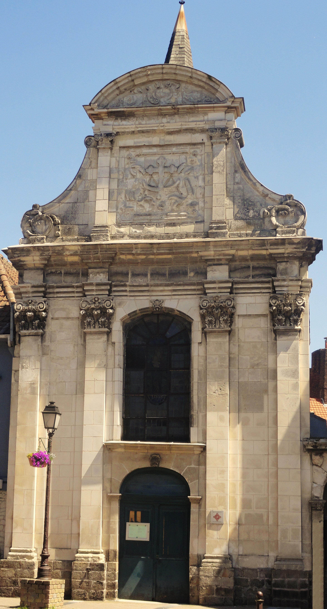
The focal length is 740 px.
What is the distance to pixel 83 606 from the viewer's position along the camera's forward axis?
16.8 m

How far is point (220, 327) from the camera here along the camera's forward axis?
1878 centimetres

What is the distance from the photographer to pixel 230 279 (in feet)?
62.2

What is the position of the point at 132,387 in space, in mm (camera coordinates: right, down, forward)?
(-805, 2180, 19344)

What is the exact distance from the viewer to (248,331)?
1886 cm

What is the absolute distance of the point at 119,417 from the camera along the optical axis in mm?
18922

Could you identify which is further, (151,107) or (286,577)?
(151,107)

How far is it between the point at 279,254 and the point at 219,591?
8325 mm

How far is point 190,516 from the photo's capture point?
18.2 meters

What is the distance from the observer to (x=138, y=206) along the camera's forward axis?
66.3ft

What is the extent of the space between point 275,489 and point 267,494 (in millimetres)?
238

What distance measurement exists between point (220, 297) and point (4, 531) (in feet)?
26.9

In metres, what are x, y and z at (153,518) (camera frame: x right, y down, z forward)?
(-0.24, 5.35, 18.44)

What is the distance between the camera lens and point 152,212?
65.9 feet

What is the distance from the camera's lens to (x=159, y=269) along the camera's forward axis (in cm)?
1959

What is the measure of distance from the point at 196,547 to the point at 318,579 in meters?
2.93

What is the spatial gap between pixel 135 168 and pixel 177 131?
5.04 feet

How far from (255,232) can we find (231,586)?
8.78 m

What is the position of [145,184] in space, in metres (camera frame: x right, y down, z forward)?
(-0.50, -3.28, 20.23)
